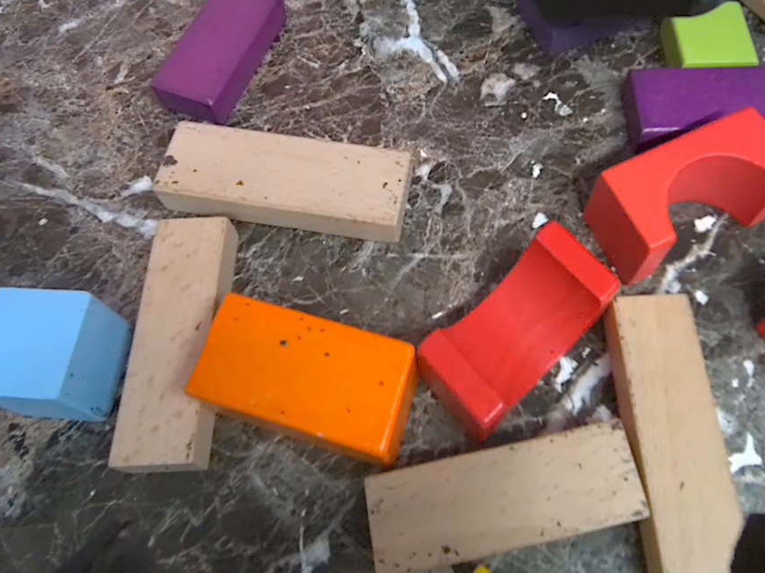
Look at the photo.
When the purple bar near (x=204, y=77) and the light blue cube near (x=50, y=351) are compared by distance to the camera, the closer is the light blue cube.
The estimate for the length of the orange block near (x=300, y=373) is 2.4 in.
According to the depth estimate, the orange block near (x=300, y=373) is 6.5 in from the camera.
